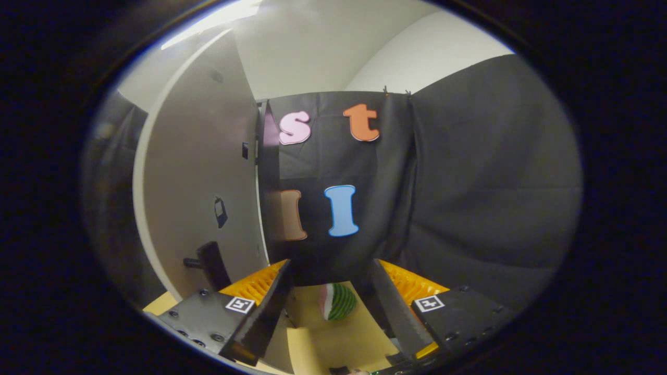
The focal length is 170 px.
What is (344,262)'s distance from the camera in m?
0.90

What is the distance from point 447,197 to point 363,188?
1.430ft

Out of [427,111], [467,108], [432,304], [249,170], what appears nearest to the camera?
[432,304]

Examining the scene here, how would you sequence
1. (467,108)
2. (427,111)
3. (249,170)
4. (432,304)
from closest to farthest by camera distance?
(432,304) → (249,170) → (467,108) → (427,111)

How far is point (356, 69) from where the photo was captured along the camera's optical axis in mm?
1356

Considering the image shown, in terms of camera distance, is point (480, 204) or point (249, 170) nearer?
point (249, 170)

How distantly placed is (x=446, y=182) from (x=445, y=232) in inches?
10.49

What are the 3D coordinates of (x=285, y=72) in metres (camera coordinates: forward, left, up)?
(1.280, 0.551, 1.475)

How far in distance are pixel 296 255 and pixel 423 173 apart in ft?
2.84

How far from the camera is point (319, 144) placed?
879mm

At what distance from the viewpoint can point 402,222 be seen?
89.5 cm

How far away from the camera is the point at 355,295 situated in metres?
0.68

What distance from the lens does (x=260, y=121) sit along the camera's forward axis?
394mm

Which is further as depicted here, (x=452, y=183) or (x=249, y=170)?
(x=452, y=183)

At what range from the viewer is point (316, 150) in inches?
34.60

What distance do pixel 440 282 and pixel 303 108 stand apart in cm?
133.5

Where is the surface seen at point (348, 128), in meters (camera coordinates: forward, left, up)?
(0.883, -0.056, 0.420)

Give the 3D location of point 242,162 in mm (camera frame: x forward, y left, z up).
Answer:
(314, 201, 77)

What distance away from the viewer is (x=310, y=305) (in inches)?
25.47

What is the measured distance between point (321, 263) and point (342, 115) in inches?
38.40

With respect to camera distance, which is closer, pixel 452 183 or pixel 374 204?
pixel 452 183

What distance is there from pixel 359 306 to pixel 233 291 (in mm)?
775

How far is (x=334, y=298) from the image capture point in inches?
23.59
